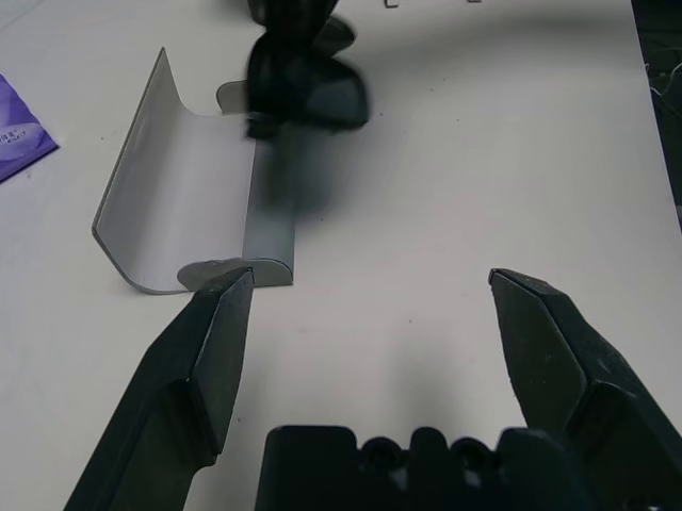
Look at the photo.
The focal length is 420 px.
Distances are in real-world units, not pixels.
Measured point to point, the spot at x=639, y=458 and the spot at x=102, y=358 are 21.1 cm apart.
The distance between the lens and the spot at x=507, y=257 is 21.1 cm.
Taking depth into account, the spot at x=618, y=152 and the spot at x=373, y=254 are 16.1 cm apart.
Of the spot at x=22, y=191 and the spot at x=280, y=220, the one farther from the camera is the spot at x=22, y=191.
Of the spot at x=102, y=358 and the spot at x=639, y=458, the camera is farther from the spot at x=102, y=358.
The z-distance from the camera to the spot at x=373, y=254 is 22.0 cm.
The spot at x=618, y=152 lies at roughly 24.5 cm from the camera.
